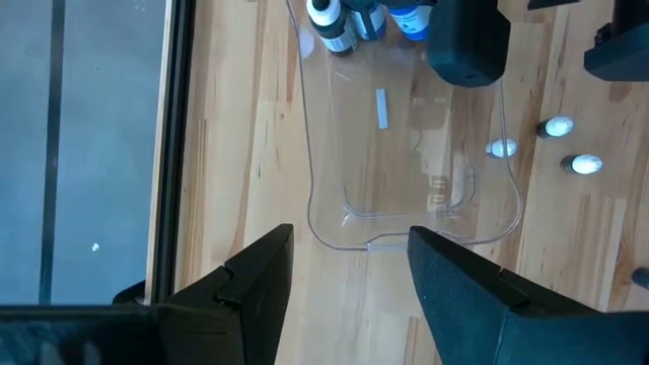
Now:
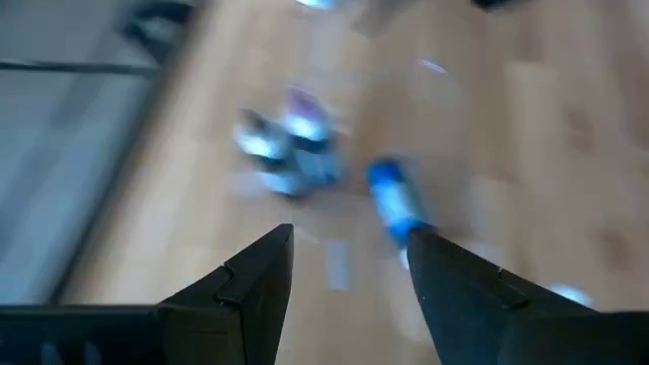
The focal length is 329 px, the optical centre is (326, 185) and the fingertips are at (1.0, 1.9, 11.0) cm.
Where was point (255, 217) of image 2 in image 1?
[316, 74]
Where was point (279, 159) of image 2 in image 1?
[339, 24]
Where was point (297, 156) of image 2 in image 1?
[352, 17]
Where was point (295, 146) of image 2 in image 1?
[353, 10]
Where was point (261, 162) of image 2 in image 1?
[325, 29]
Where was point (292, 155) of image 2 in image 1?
[348, 17]
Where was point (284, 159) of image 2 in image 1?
[342, 23]
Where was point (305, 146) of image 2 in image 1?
[360, 7]
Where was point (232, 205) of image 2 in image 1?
[295, 64]
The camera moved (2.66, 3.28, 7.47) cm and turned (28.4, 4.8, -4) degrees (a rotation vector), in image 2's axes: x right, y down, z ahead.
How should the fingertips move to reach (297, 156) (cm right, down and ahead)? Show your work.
In image 1: (352, 17)
Lens distortion: small
With the camera's turn undone = (352, 17) rotated by (-28.4, -4.8, 4) degrees = (328, 194)
Shift in y = 194 - 156 = 38 px
Pixels from centre = 194 - 185 = 9 px
Depth = (focal length × move down - pixels from centre × move ahead) / shift = (329 × 3.28 - 9 × 7.47) / 38 = (1079.12 - 67.23) / 38 = 1011.89 / 38 = 26.6 cm
Right of the camera = (x - centre x) × depth / focal length = (297 - 326) × 26.6 / 329 = -2.3 cm
Down from the camera = (y - centre y) × depth / focal length = (156 - 185) × 26.6 / 329 = -2.3 cm
From the fingertips = (right, down, depth) - fingertips = (-2.3, -2.3, 26.6) - (1.0, 1.9, 11.0) = (-3.3, -4.2, 15.6) cm
Between the fingers? no
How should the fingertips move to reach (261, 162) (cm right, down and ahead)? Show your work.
In image 1: (325, 29)
Lens distortion: small
With the camera's turn undone = (325, 29) rotated by (-28.4, -4.8, 4) degrees = (303, 202)
Shift in x = 303 - 261 = 42 px
Pixels from centre = 303 - 326 = -23 px
Depth = (focal length × move right - pixels from centre × move ahead) / shift = (329 × 2.66 - (-23) × 7.47) / 42 = (875.14 - (-171.81)) / 42 = 1046.95 / 42 = 24.9 cm
Right of the camera = (x - centre x) × depth / focal length = (261 - 326) × 24.9 / 329 = -4.9 cm
Down from the camera = (y - centre y) × depth / focal length = (162 - 185) × 24.9 / 329 = -1.7 cm
From the fingertips = (right, down, depth) - fingertips = (-4.9, -1.7, 24.9) - (1.0, 1.9, 11.0) = (-5.9, -3.6, 13.9) cm
Between the fingers? no
